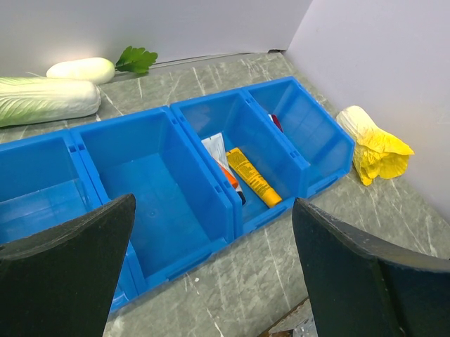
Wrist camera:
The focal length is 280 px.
### the white tube at (216, 149) less than 0.7 m from the end effector fingertips
Return a boolean.
True

### How far must the end effector move forward until its tips are level with the orange tube at (253, 177)? Reply in plain English.
Around 0.248 m to go.

### In gripper-forward terms, how far away is the blue bins at (162, 176) from the tips? Reply in plain English.
About 0.229 m.

### In which direction and by how much should the end effector translate sideways to align with the orange tube at (253, 177)? Reply in plain English.
Roughly 0.059 m right.

### Please say if the blue bins at (162, 176) is on the left or right of the tool. Reply in plain English.
It's left for the blue bins at (162, 176).

